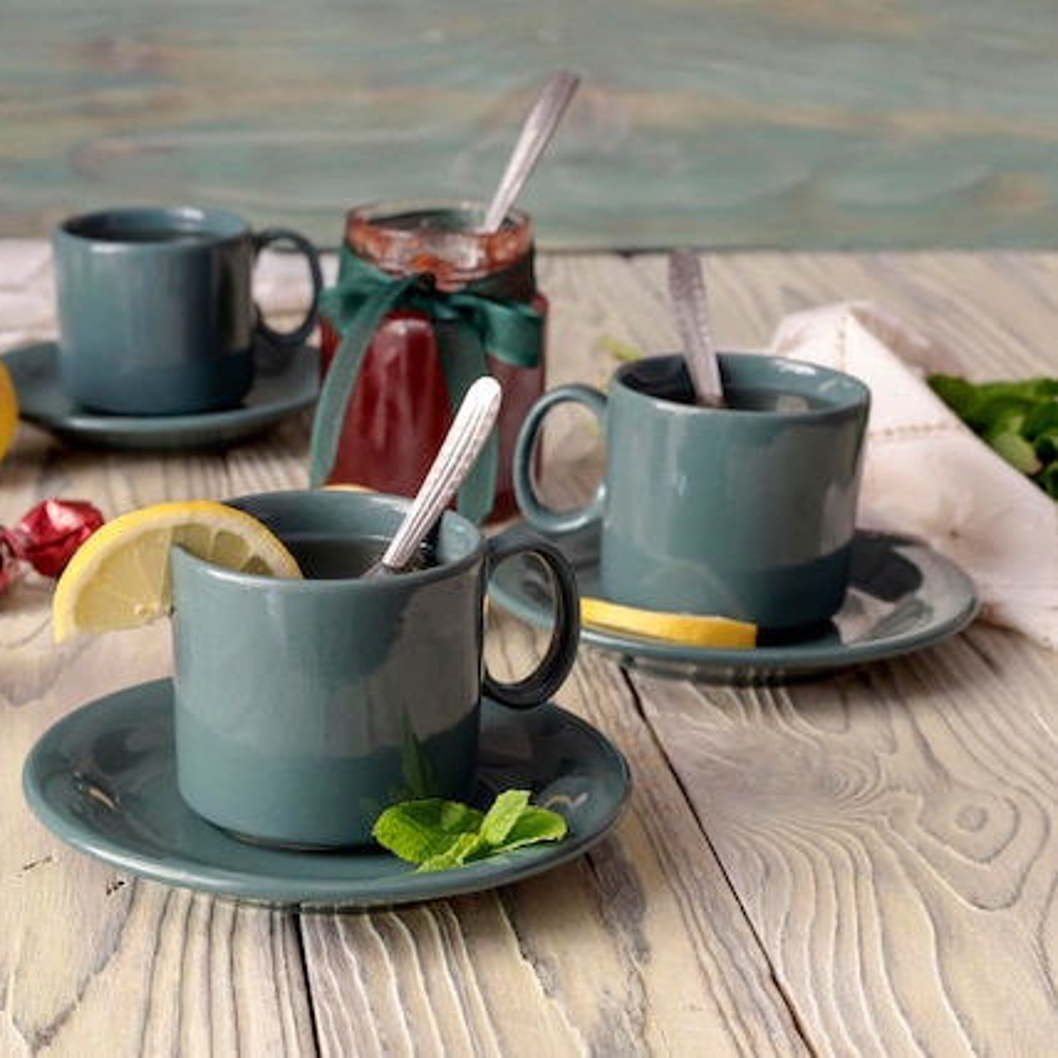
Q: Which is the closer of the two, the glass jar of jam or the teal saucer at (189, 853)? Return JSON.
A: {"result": "teal saucer"}
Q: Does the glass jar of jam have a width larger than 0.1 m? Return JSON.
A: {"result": false}
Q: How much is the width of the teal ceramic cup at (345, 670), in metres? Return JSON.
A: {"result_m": 0.084}
